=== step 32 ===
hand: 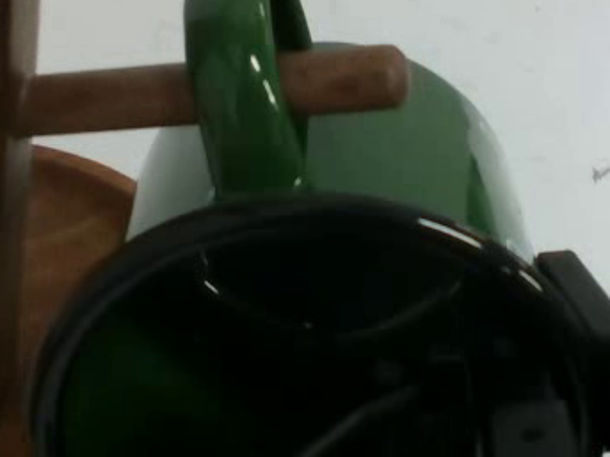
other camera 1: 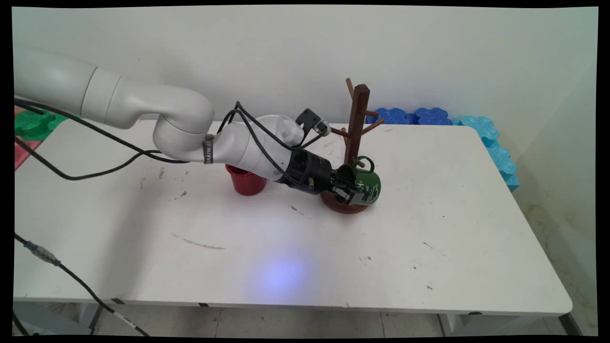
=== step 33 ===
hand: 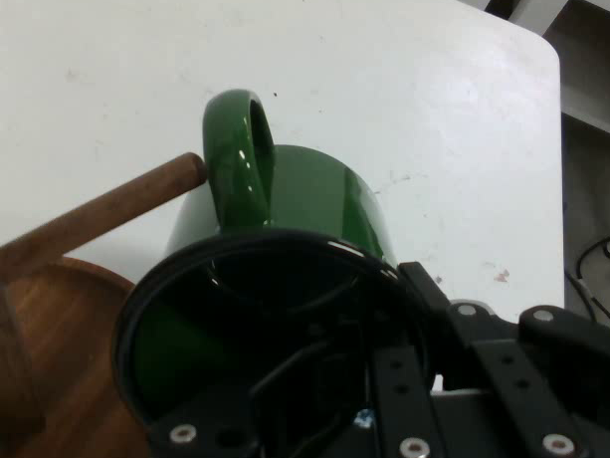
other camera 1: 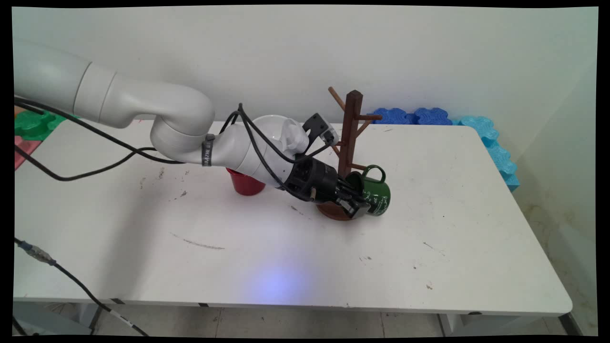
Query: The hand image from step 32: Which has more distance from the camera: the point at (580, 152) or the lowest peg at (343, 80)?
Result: My answer is the point at (580, 152).
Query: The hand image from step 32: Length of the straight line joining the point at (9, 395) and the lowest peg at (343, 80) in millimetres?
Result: I get 158 millimeters.
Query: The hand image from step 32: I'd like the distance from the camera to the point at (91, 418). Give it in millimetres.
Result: Depth: 173 millimeters.
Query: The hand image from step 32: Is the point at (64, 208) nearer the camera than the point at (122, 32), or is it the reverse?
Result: The point at (64, 208).
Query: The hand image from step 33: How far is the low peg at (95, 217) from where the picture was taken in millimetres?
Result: Approximately 159 millimeters.
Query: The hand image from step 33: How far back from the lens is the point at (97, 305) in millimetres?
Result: Somewhere near 293 millimeters.
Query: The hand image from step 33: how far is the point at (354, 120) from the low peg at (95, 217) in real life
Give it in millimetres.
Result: Somewhere around 304 millimeters.
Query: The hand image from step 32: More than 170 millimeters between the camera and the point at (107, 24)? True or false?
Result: true
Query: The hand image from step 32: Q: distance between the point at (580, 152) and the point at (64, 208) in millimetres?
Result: 193 millimeters
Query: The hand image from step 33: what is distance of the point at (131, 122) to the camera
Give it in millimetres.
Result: Maybe 380 millimeters.
